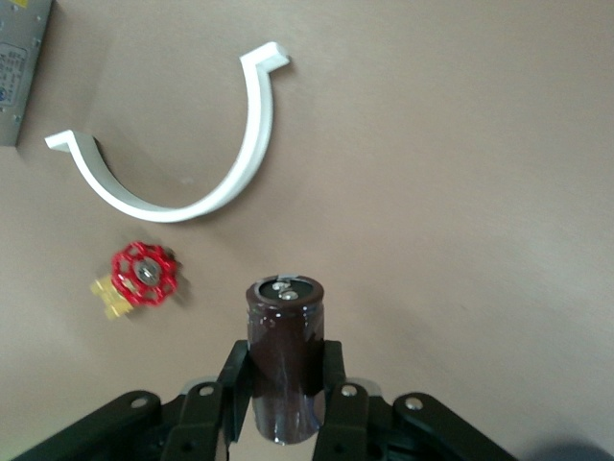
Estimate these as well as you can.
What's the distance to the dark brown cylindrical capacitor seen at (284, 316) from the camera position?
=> 133 millimetres
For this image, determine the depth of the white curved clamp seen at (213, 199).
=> 266 millimetres
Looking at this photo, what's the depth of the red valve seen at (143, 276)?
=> 278 millimetres
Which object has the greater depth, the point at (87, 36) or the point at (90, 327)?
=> the point at (90, 327)
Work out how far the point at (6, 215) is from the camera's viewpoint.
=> 338 millimetres
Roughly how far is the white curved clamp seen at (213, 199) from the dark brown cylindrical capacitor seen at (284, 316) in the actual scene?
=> 156 millimetres
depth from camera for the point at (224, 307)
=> 306 millimetres
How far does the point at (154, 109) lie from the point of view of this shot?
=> 288 millimetres
